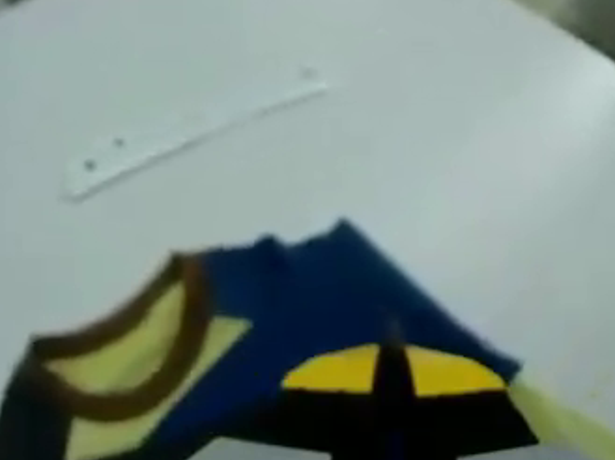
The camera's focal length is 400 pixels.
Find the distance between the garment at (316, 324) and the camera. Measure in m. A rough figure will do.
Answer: 0.23 meters.
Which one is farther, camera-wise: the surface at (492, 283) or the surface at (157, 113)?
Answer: The surface at (157, 113).
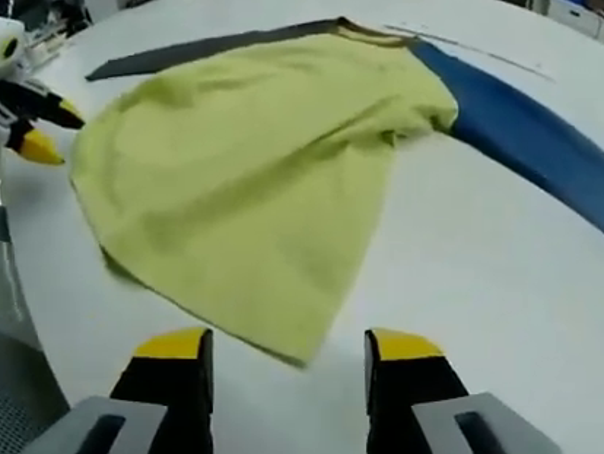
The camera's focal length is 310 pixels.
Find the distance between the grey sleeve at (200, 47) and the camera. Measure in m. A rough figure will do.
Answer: 0.42 meters.
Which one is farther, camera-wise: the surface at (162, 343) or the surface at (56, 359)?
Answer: The surface at (56, 359).
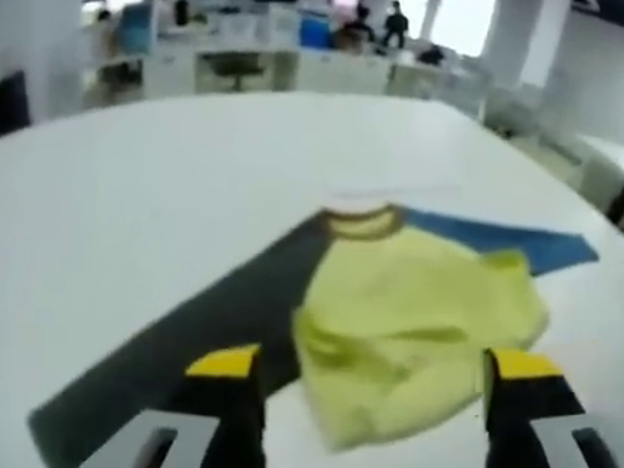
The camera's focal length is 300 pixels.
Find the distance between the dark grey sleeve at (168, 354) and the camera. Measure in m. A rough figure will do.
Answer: 0.26 meters.
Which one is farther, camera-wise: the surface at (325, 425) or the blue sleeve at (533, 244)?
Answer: The blue sleeve at (533, 244).
